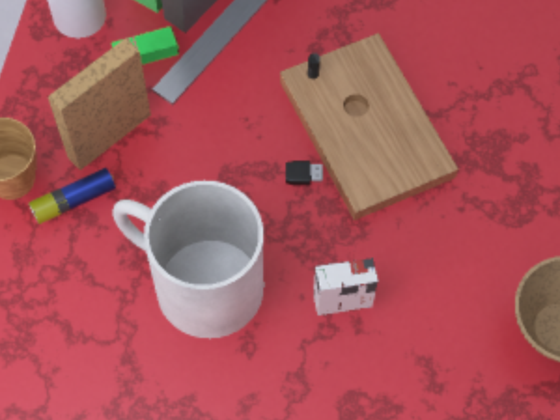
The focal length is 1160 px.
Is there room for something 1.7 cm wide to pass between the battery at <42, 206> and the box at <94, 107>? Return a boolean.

false

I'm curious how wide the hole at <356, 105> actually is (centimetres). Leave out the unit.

2.1

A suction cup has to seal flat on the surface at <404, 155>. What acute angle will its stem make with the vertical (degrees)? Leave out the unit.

0

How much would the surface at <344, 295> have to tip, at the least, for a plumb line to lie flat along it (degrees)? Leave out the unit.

1

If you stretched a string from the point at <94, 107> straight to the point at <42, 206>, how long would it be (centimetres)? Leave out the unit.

8.6

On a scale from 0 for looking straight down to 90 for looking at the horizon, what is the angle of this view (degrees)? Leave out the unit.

26

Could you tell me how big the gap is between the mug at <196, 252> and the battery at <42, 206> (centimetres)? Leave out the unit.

4.9

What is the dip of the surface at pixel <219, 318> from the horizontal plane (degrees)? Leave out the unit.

90

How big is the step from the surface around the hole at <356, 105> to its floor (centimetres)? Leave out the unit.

1.0

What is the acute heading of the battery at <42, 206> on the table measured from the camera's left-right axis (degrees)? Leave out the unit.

28

